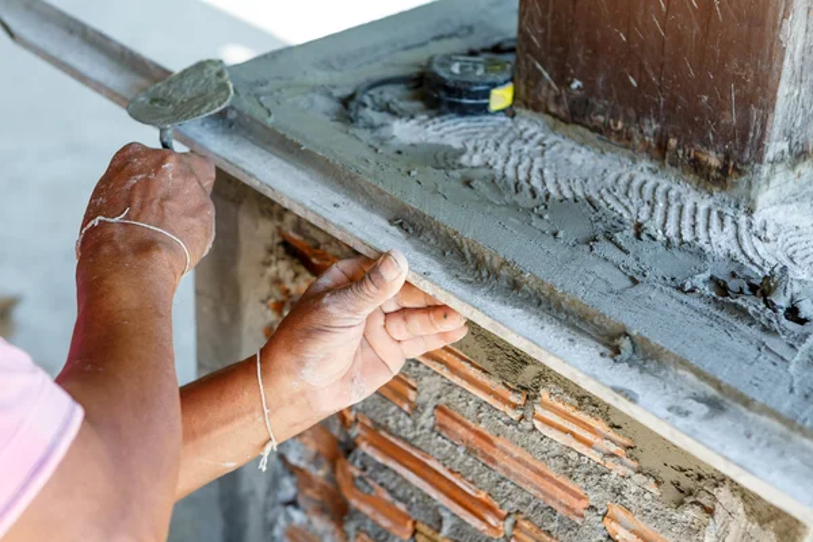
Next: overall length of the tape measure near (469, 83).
I'd guess 6.8cm.
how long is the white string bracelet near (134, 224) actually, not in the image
That's around 7.2cm.
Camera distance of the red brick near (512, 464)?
Maybe 99.7cm.
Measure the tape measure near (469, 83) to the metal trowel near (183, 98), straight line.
Around 21.7cm.
